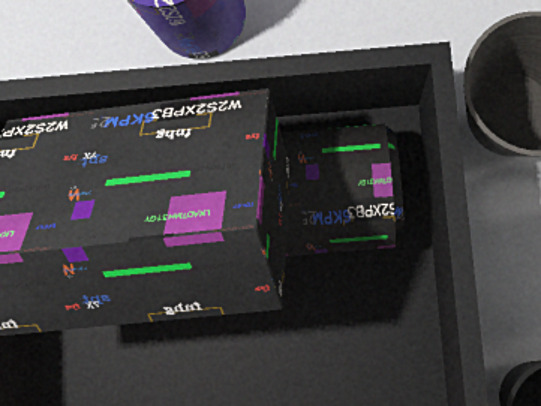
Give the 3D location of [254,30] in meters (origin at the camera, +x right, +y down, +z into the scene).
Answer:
(-0.012, -0.127, 0.607)

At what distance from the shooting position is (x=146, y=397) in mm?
589

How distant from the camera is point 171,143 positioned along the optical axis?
446mm

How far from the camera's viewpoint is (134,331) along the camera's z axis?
59.4 cm

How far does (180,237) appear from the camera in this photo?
1.306 ft

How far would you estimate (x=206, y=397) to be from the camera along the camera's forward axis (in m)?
0.584

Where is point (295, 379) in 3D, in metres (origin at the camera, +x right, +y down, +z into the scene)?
(0.018, 0.120, 0.578)

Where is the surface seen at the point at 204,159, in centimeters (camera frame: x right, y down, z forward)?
(-3.4, -2.3, 43.2)

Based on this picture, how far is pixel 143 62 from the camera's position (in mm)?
614

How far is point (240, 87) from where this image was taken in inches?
19.70

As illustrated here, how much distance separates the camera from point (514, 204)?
574 mm

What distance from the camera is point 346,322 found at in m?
0.578
